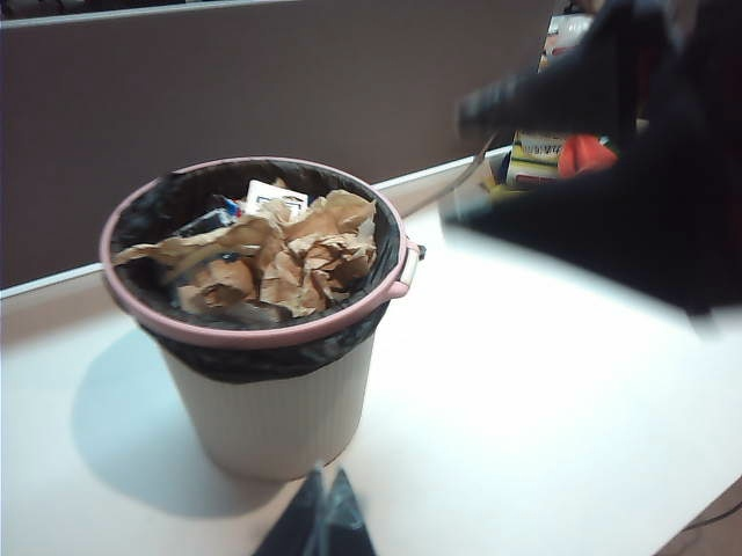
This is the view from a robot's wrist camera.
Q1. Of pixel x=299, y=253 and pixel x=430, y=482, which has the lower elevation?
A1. pixel x=430, y=482

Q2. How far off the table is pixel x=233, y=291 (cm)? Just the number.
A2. 24.8

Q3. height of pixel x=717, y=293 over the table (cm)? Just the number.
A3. 43.9

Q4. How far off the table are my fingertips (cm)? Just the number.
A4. 43.9

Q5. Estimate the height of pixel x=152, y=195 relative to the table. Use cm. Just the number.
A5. 26.4

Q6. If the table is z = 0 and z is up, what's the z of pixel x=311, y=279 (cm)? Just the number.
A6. 26.5

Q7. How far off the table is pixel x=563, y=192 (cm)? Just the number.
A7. 44.8

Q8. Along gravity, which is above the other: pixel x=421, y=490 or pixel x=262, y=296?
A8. pixel x=262, y=296

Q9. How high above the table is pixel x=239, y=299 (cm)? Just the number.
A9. 24.1

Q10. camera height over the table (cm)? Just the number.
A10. 53.1

